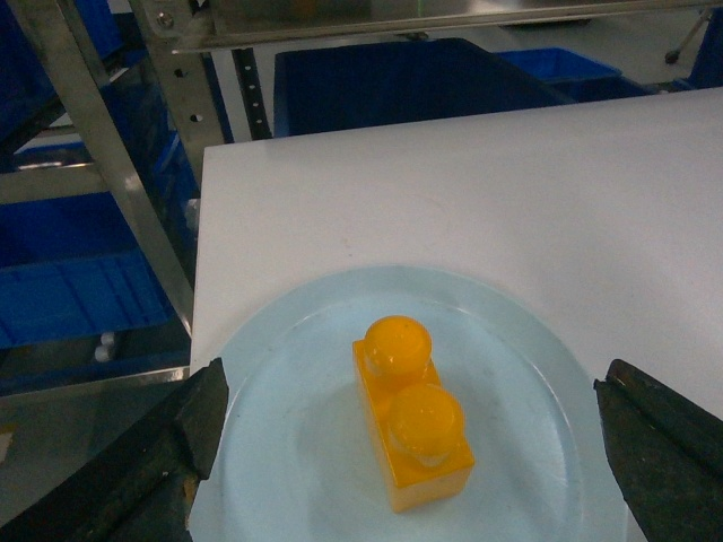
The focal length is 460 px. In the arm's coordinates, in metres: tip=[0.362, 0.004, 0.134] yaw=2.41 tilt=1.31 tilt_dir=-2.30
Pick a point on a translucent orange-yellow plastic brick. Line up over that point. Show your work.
Translucent orange-yellow plastic brick: pixel (412, 412)
Spot straight below the gripper: (401, 505)
Gap right in the picture ≈ 0.005 m
Gap up in the picture ≈ 0.022 m
Picture right, in the arm's axes = (cos(yaw), sin(yaw)) = (cos(2.41), sin(2.41)) = (-0.744, 0.668)
Picture up, in the arm's axes = (-sin(yaw), cos(yaw)) = (-0.668, -0.744)
Move = gap right · picture right + gap up · picture up = 0.005 · (-0.744, 0.668) + 0.022 · (-0.668, -0.744) = (-0.018, -0.013) m
Goal = tip + move = (0.362, 0.004) + (-0.018, -0.013) = (0.344, -0.009) m
Distance to move = √((-0.018)² + (-0.013)²) = 0.022 m
Lined up already (within 0.02 m)? 0.022 ≥ 0.02, so no
